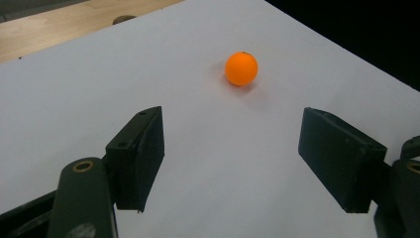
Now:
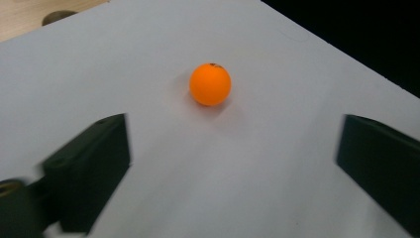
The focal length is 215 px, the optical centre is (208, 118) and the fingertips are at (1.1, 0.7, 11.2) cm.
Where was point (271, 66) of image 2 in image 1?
[292, 62]
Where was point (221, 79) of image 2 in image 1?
[250, 64]
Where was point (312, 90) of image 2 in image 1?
[327, 83]
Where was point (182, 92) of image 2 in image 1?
[218, 75]
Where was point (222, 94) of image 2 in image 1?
[250, 75]
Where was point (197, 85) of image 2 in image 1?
[231, 67]
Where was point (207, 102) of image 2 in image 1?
[238, 82]
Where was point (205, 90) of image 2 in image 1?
[237, 71]
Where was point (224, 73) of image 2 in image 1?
[252, 60]
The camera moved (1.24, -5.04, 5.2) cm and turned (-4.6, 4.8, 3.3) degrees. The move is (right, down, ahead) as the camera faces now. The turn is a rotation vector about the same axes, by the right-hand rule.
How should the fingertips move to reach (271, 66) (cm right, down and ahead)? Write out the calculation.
Match in image 1: (292, 62)
Lens distortion: small
With the camera's turn undone = (292, 62) rotated by (4.6, -4.8, -3.3) degrees = (270, 41)
Disparity in y = 41 - 66 = -25 px
Pixels from centre = 41 - 118 = -77 px
Depth = (focal length · move down - pixels from centre · move ahead) / disparity = (215 · (-5.04) - (-77) · 5.2) / (-25) = (-1083.6 - (-400.4)) / (-25) = -683.2 / (-25) = 27.3 cm
Right of the camera = (x - centre x) · depth / focal length = (271 - 208) · 27.3 / 215 = 8.0 cm
Down from the camera = (y - centre y) · depth / focal length = (66 - 118) · 27.3 / 215 = -6.6 cm
From the fingertips = (right, down, depth) - fingertips = (8.0, -6.6, 27.3) - (1.1, 0.7, 11.2) = (6.9, -7.3, 16.1) cm
If I closed now, would that point be between the fingertips? no
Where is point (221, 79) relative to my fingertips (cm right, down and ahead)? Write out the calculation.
Match in image 1: (250, 64)
Lens distortion: small
With the camera's turn undone = (250, 64) rotated by (4.6, -4.8, -3.3) degrees = (229, 44)
Disparity in y = 44 - 79 = -35 px
Pixels from centre = 44 - 118 = -74 px
Depth = (focal length · move down - pixels from centre · move ahead) / disparity = (215 · (-5.04) - (-74) · 5.2) / (-35) = (-1083.6 - (-384.8)) / (-35) = -698.8 / (-35) = 20.0 cm
Right of the camera = (x - centre x) · depth / focal length = (221 - 208) · 20.0 / 215 = 1.2 cm
Down from the camera = (y - centre y) · depth / focal length = (79 - 118) · 20.0 / 215 = -3.6 cm
From the fingertips = (right, down, depth) - fingertips = (1.2, -3.6, 20.0) - (1.1, 0.7, 11.2) = (0.1, -4.3, 8.8) cm
If I closed now, would that point be between the fingertips? no
